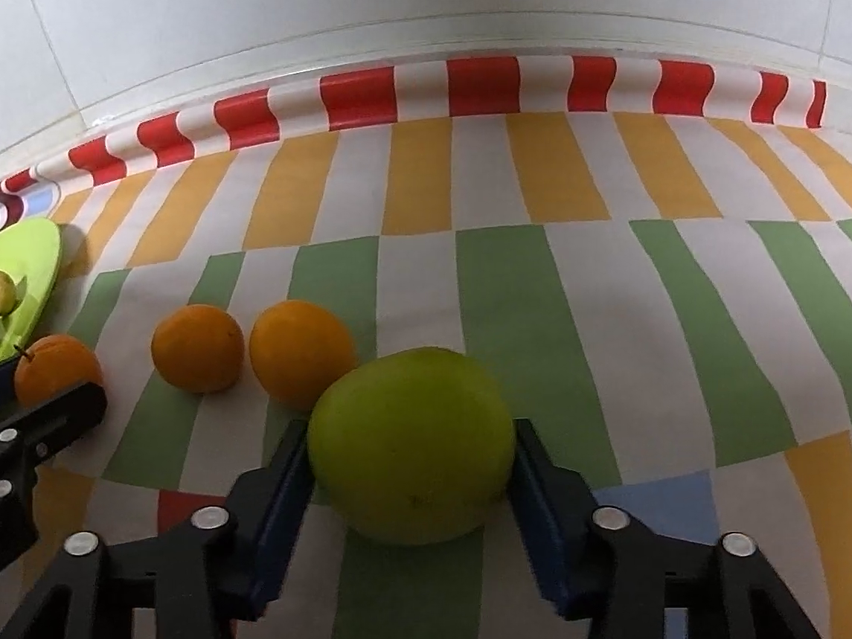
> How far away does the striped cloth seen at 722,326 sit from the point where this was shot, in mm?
It's roughly 143 mm from the lens.
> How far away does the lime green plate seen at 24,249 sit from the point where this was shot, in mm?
It's roughly 232 mm from the lens.
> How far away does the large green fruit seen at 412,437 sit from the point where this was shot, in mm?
It's roughly 88 mm from the lens.
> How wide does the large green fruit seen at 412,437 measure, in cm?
Approximately 4.5 cm.
